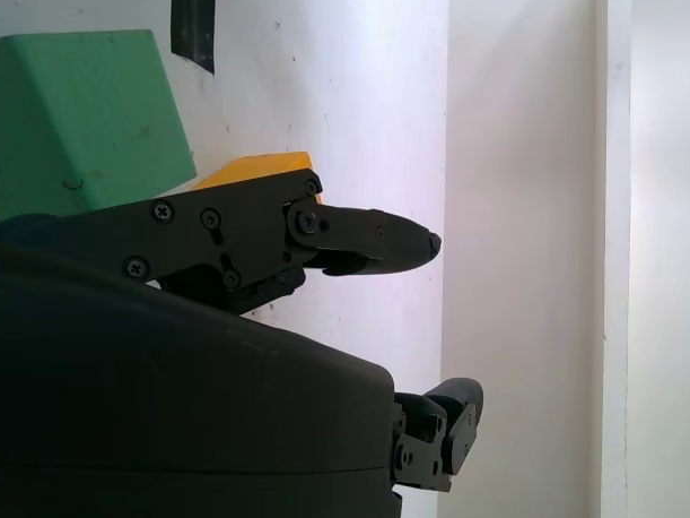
Prompt: What's the z-distance of the green block at (81, 113) from the camera?
Response: Its depth is about 12.2 centimeters.

Prompt: what depth is the spot at (59, 24) at
Response: It's about 15.8 centimeters away.

Prompt: What is the depth value of the spot at (207, 431)?
Response: 6.2 centimeters or so.

Prompt: Is the spot at (562, 381) or the spot at (236, 80) the nearer one?
Response: Pretty sure it's the spot at (236, 80).

Prompt: How far back from the lens is the spot at (656, 235)?
Response: It's roughly 77.7 centimeters from the lens.

Prompt: what depth is the spot at (259, 373) at
Response: About 6.8 centimeters from the camera.

